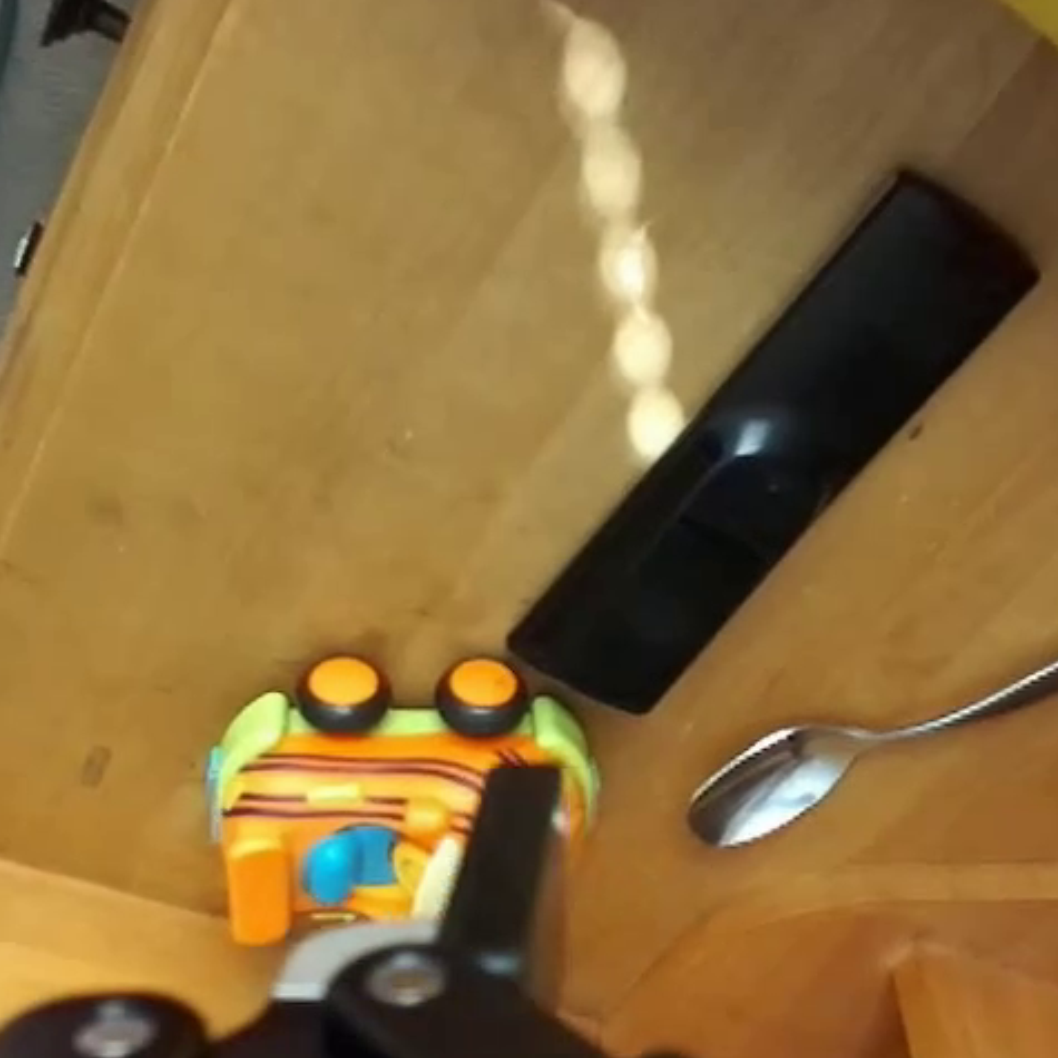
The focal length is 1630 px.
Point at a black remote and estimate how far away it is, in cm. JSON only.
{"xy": [787, 446], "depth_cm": 46.6}
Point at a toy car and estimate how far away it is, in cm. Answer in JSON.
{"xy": [386, 798], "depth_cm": 50.0}
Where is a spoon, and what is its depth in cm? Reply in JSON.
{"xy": [774, 782], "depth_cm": 56.6}
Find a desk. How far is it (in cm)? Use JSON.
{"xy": [257, 424], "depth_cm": 45.9}
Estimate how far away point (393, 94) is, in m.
0.401
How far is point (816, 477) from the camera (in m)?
0.474
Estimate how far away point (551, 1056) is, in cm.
10.5
